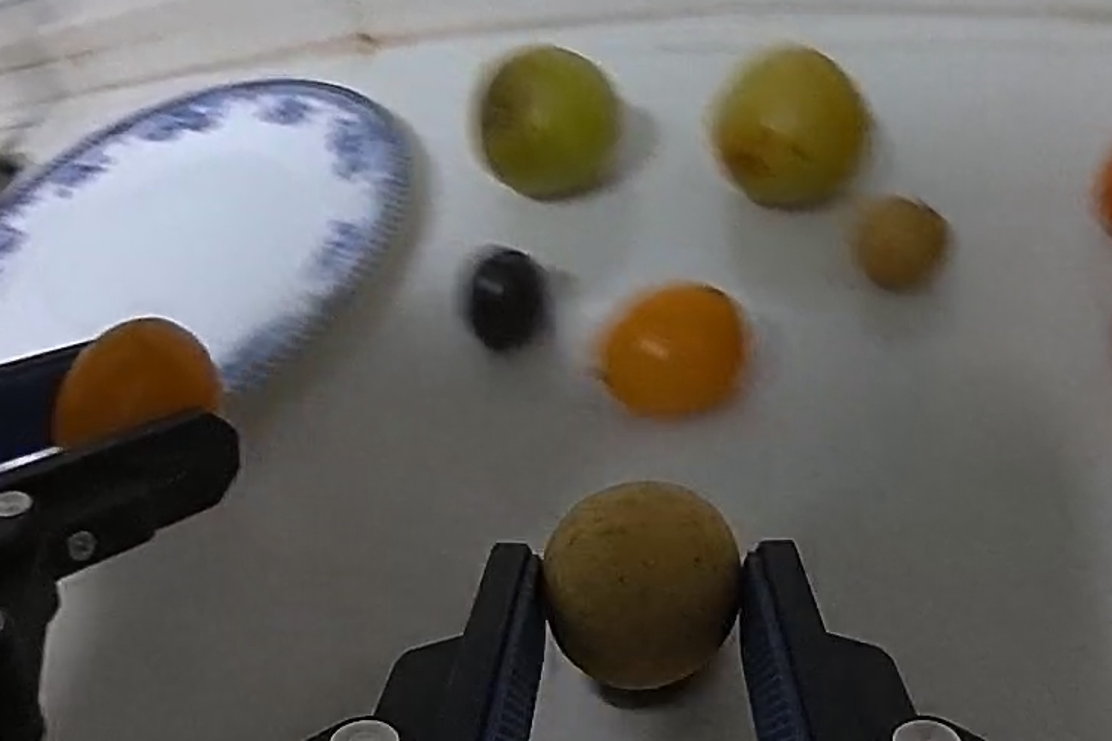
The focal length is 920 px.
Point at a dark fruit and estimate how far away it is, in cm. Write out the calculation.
Position in the image: (507, 282)
Edge pixels: (506, 249), (506, 351)
Span in pixels = 351 − 249 = 102 px
Physical span ≈ 2.8 cm
Distance = focal length × physical span / span in pixels = 920 × 2.8 / 102 = 25.3 cm
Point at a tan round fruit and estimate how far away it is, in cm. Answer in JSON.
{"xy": [640, 564], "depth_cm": 10.9}
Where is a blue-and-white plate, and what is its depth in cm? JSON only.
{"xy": [242, 207], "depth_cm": 31.7}
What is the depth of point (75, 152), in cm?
35.6
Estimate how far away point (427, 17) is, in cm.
39.6
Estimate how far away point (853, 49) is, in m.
0.353
